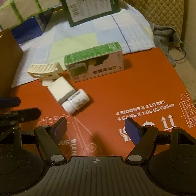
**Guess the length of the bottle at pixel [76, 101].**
around 48mm

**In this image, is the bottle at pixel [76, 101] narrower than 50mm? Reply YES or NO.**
YES

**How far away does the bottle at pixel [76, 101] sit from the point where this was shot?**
Depth: 233mm.

